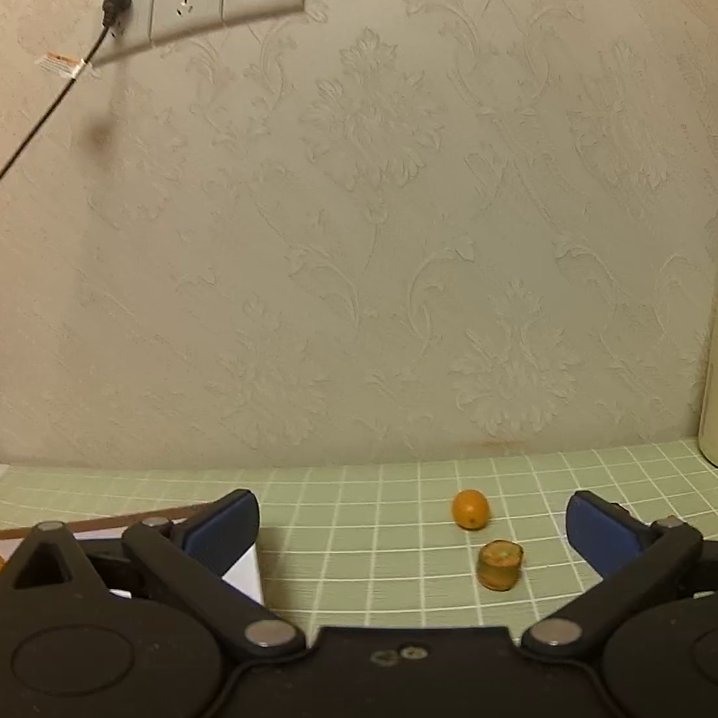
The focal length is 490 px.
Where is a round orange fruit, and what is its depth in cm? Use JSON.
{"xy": [471, 512], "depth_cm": 38.1}
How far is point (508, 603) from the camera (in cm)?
30.4
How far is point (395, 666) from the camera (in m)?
0.055
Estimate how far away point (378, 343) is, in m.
0.490
